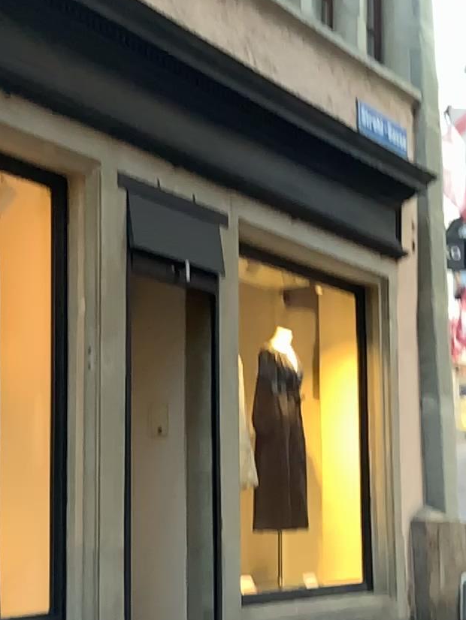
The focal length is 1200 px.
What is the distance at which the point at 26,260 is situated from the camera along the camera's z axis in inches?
190

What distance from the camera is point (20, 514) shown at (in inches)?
185

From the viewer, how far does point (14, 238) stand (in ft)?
15.9

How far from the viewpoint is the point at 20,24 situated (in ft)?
15.9
